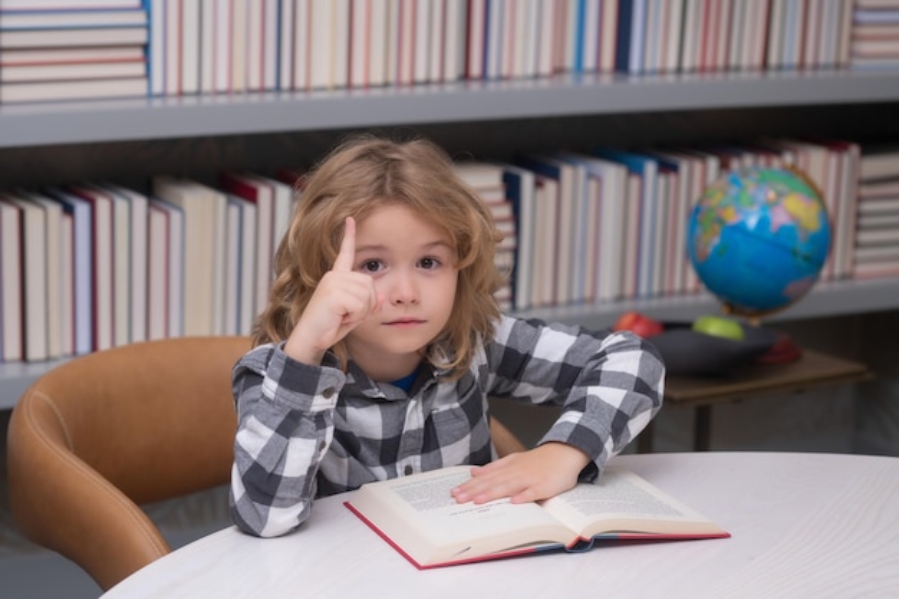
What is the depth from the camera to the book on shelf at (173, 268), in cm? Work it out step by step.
Edge pixels: (164, 201), (182, 335)
Physical size parallel to the image plane ≈ 21.6 cm
Size in pixels = √((182 - 164)² + (335 - 201)²) = 135 px
Focal length ≈ 1390 px
Depth = focal length · physical size / size in pixels = 1390 · 21.6 / 135 = 222.4 cm
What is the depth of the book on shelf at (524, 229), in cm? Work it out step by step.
Edge pixels: (519, 167), (519, 309)
Physical size parallel to the image plane ≈ 25.4 cm
Size in pixels = 309 - 167 = 142 px
Depth = focal length · physical size / size in pixels = 1390 · 25.4 / 142 = 248.6 cm
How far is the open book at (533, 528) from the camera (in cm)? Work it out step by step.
Edge pixels: (345, 502), (727, 535)
Physical size parallel to the image plane ≈ 34.6 cm
Size in pixels = √((727 - 345)² + (535 - 502)²) = 383 px
Depth = focal length · physical size / size in pixels = 1390 · 34.6 / 383 = 125.6 cm
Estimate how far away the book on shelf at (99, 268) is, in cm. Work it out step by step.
Edge pixels: (90, 188), (113, 346)
Physical size parallel to the image plane ≈ 24.8 cm
Size in pixels = √((113 - 90)² + (346 - 188)²) = 160 px
Depth = focal length · physical size / size in pixels = 1390 · 24.8 / 160 = 215.4 cm
